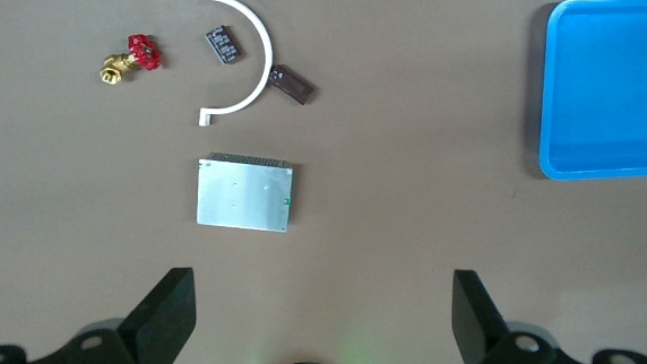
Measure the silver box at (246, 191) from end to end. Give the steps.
Real span ≈ 13.2 cm
Edges: (198, 187), (291, 196)
Span in pixels = √((291 − 198)² + (196 − 187)²) = 93 px
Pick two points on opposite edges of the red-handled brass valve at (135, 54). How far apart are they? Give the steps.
Real span ≈ 7.3 cm
Edges: (103, 67), (156, 47)
Span in pixels = √((156 − 103)² + (67 − 47)²) = 57 px
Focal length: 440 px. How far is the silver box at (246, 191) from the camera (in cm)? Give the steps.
Depth = focal length × real span / span in pixels = 440 × 13.2 / 93 = 62.5 cm
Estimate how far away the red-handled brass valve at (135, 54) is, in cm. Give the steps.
Depth = focal length × real span / span in pixels = 440 × 7.3 / 57 = 56.4 cm
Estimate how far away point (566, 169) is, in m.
0.653
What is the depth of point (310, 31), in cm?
61.3
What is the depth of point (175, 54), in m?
0.611
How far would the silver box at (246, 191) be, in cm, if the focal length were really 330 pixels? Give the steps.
Depth = focal length × real span / span in pixels = 330 × 13.2 / 93 = 46.8 cm
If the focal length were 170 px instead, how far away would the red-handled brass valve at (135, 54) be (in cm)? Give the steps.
Depth = focal length × real span / span in pixels = 170 × 7.3 / 57 = 21.8 cm
